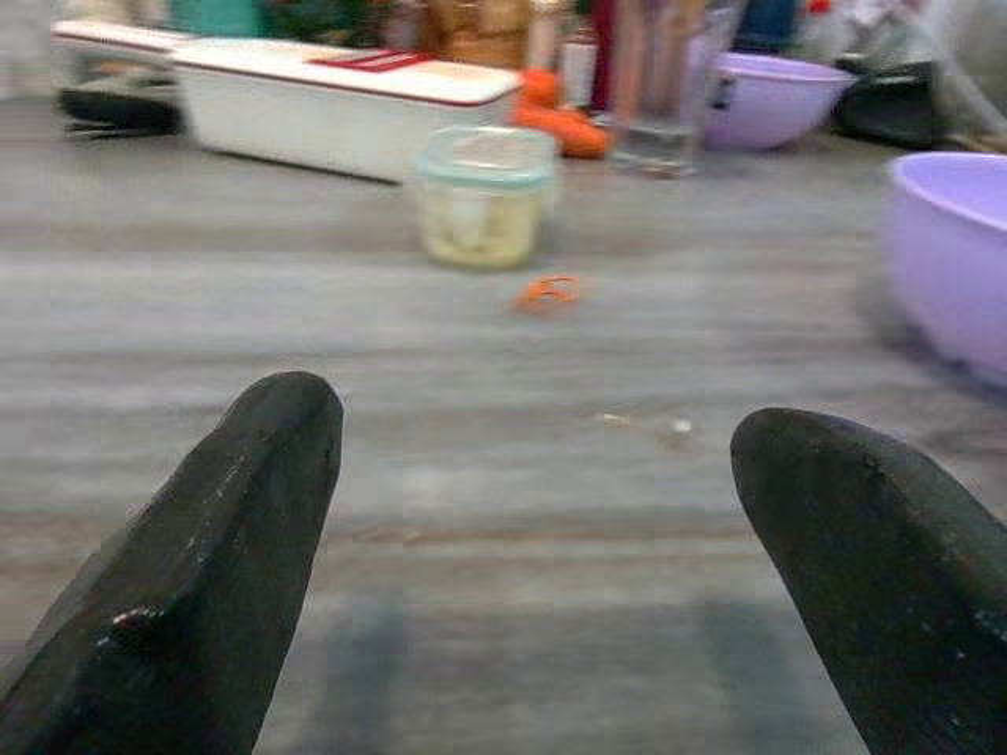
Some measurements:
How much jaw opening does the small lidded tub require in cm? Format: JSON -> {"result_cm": 6}
